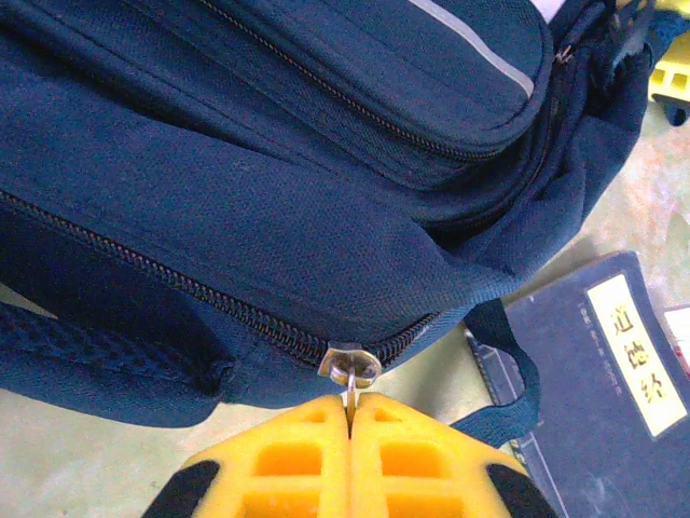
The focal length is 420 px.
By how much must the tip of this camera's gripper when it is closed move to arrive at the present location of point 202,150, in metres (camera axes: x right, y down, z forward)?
(-0.038, -0.058, 0.015)

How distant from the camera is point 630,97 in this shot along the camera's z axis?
0.572 ft

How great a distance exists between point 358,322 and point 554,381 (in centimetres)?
18.4

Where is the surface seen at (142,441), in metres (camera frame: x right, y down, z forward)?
(-0.077, 0.070, 0.160)

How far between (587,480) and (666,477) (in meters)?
0.058

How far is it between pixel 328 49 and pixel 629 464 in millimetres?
270

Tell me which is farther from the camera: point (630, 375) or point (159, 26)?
point (630, 375)

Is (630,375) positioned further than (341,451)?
Yes

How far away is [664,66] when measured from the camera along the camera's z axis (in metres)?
0.214

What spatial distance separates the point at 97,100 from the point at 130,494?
0.137 m

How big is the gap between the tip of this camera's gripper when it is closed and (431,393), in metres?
0.130

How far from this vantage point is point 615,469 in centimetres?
23.5

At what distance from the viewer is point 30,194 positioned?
0.324ft

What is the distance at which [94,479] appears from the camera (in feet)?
0.497

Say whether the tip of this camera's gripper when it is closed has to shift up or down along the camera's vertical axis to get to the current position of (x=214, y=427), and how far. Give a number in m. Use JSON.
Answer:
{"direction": "down", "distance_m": 0.039}

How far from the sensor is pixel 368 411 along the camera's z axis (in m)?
0.080

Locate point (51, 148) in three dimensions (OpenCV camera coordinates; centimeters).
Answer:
(-7.3, -2.7, 10.4)

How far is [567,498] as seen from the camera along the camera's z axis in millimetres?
222

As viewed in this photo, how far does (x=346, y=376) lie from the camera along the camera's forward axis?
9.6 cm

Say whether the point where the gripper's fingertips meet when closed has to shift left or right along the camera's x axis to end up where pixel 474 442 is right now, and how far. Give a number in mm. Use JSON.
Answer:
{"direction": "right", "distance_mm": 20}

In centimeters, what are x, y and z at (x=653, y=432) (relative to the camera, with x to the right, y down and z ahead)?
(18.3, 10.3, 24.8)

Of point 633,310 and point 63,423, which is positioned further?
point 633,310

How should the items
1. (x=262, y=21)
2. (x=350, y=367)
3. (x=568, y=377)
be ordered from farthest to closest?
(x=568, y=377) → (x=262, y=21) → (x=350, y=367)

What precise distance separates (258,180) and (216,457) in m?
0.066

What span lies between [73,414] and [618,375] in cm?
27.9

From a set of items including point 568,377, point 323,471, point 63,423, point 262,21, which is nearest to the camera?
point 323,471

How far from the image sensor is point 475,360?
22.6cm
